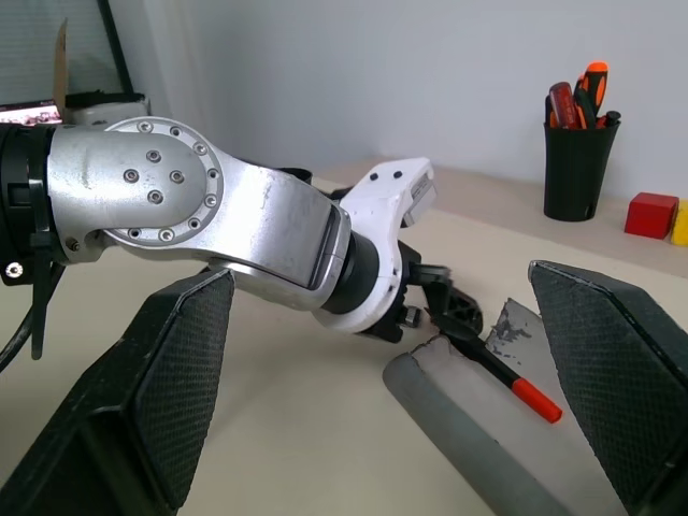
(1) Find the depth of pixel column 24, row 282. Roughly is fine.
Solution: 19 cm
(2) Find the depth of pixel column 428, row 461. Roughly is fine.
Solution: 24 cm
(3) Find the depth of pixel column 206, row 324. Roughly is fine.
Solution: 8 cm
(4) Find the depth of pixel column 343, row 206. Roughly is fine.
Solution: 27 cm
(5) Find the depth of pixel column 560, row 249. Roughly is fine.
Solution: 46 cm
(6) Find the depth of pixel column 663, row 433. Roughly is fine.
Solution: 6 cm
